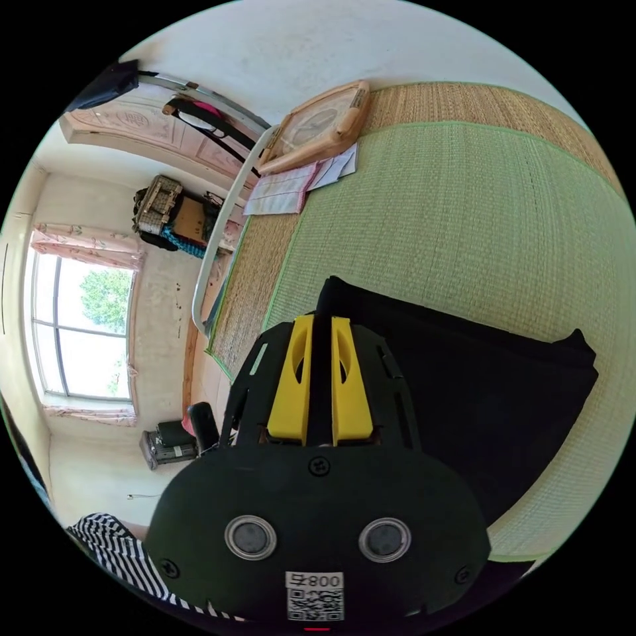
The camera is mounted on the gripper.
The z-distance from the camera to the surface at (386, 241) is twenty-five centimetres.
Seen from the camera, the surface at (156, 330) lies at a depth of one hundred eighty-six centimetres.
The depth of the surface at (217, 269) exceeds that of the surface at (252, 275) by one hundred forty-eight centimetres.
Of the surface at (264, 254) and the surface at (209, 196), the one with the larger depth is the surface at (209, 196).
The surface at (388, 372) is at a depth of eight centimetres.
The distance from the surface at (264, 254) to the surface at (156, 330) is two hundred forty-seven centimetres.
